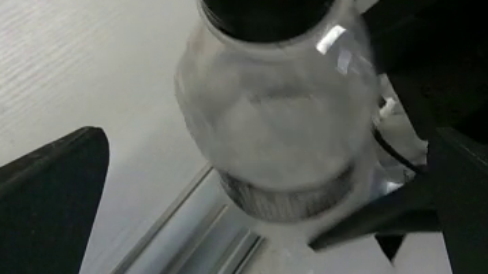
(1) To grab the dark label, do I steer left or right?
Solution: right
